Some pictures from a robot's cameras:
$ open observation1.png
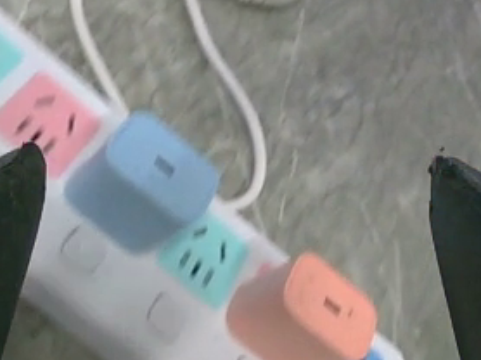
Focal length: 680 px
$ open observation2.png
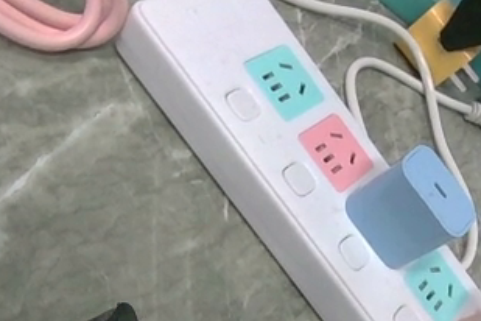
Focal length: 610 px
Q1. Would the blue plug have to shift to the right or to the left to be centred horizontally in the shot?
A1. Left

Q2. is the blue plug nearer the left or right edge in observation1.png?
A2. Left

